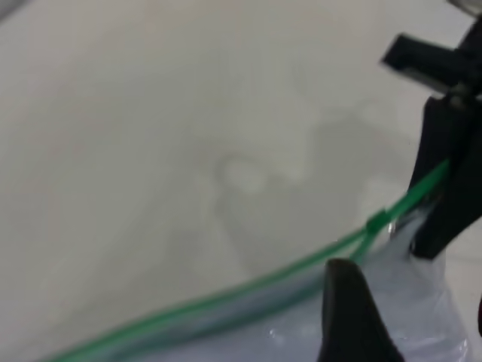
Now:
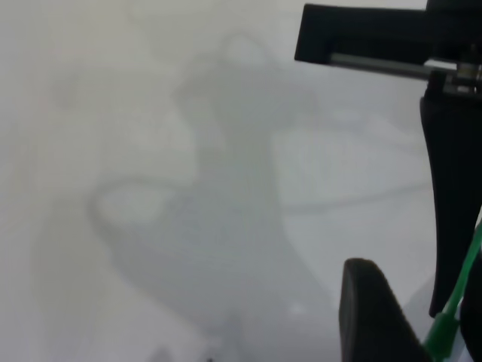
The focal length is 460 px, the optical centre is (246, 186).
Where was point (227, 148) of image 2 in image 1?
[333, 177]
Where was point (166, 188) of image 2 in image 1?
[277, 189]
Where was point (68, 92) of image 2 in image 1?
[231, 103]
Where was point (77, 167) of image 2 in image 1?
[220, 153]
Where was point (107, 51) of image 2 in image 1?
[266, 84]
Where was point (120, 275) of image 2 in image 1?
[226, 235]
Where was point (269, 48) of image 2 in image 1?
[392, 116]
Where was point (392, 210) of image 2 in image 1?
[464, 275]
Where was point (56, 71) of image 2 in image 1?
[227, 87]
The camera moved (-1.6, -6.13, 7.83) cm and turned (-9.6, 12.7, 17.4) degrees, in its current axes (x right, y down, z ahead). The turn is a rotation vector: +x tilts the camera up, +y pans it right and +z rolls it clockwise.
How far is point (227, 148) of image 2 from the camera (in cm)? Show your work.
Match in image 1: (333, 177)
Lens distortion: small
Without the rotation = (333, 177) rotated by (9.6, -12.7, -17.4) degrees = (214, 90)
Disparity in y = 90 - 148 = -58 px
Pixels from centre = 90 - 186 = -96 px
Depth = (focal length * move down - pixels from centre * move ahead) / disparity = (460 * (-6.13) - (-96) * 7.83) / (-58) = (-2819.8 - (-751.68)) / (-58) = -2068.12 / (-58) = 35.7 cm
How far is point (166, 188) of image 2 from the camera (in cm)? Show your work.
Match in image 1: (277, 189)
Lens distortion: small
Without the rotation = (277, 189) rotated by (9.6, -12.7, -17.4) degrees = (163, 118)
Disparity in y = 118 - 188 = -70 px
Pixels from centre = 118 - 186 = -68 px
Depth = (focal length * move down - pixels from centre * move ahead) / disparity = (460 * (-6.13) - (-68) * 7.83) / (-70) = (-2819.8 - (-532.44)) / (-70) = -2287.36 / (-70) = 32.7 cm
